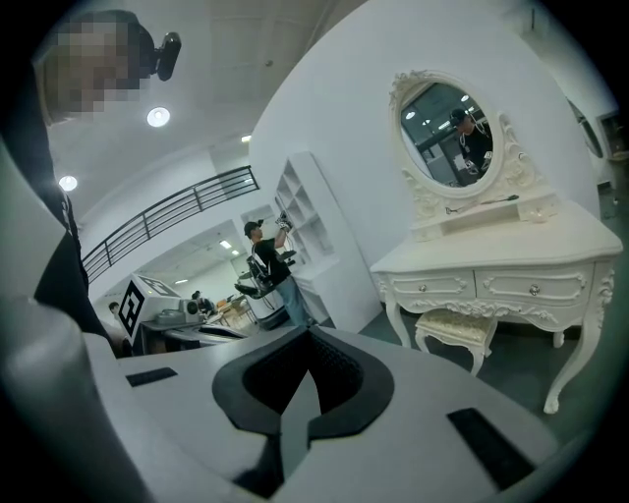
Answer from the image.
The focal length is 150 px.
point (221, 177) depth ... 3.29 m
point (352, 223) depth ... 1.35 m
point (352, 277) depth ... 1.39 m
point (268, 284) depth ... 1.66 m
